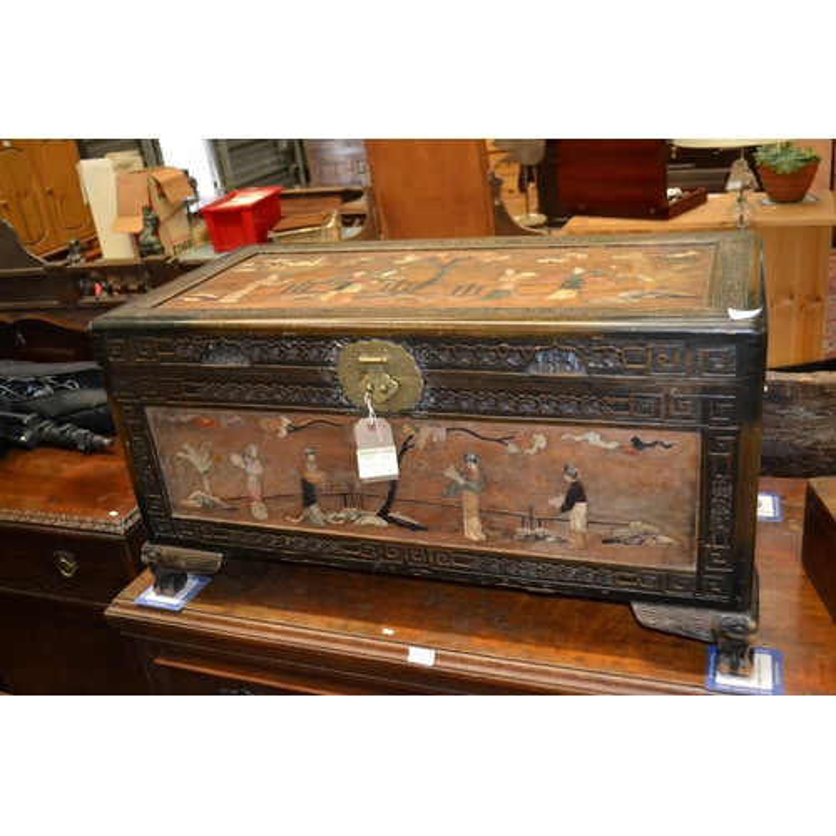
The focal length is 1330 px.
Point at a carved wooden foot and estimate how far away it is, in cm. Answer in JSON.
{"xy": [709, 629], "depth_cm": 184.0}
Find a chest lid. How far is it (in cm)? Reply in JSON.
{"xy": [468, 288], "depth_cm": 194.7}
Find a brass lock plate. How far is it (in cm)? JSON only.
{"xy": [380, 375], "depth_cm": 186.4}
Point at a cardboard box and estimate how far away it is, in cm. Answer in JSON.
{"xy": [104, 208], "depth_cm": 293.3}
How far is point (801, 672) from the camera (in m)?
1.856
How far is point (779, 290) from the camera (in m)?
3.201
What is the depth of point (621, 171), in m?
3.157
